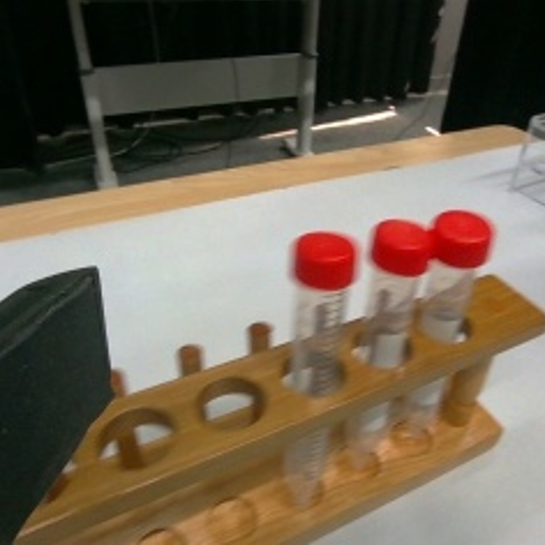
The red screw cap at [463, 232] is where the wooden rack at [160, 493] has to end up. Which way does it move, left or right? Return JSON. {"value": "right"}
For grasp planning: is the width of the red screw cap at [463, 232] more than 0.3 in? Return JSON. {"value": true}
To place the wooden rack at [160, 493] at the red screw cap at [463, 232], would a person move it down or up in the picture? Return JSON. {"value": "up"}
